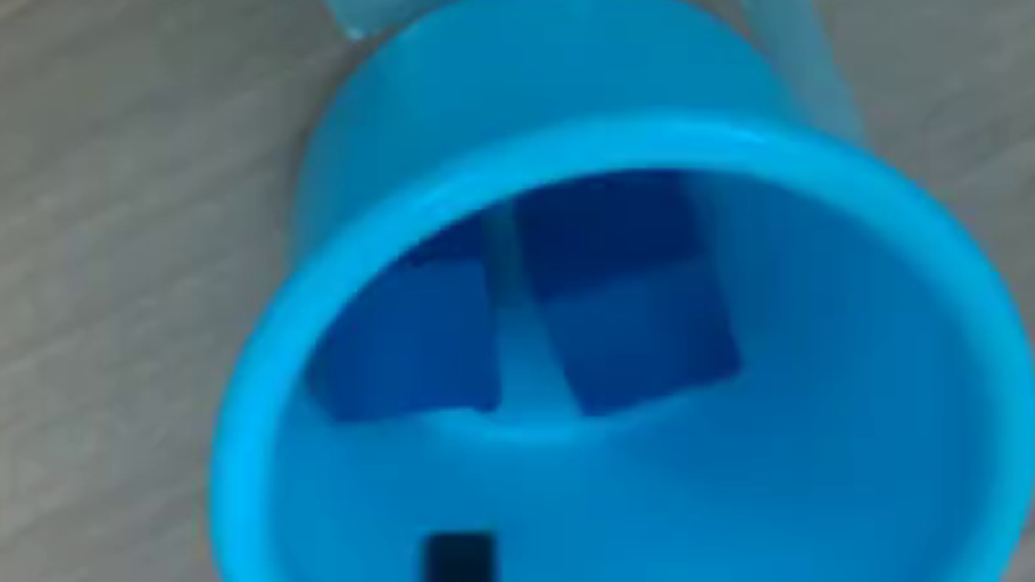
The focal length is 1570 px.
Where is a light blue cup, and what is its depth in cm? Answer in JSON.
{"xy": [806, 518], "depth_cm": 22.8}
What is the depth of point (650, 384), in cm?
23.7
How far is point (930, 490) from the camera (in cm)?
20.3
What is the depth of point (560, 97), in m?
0.188
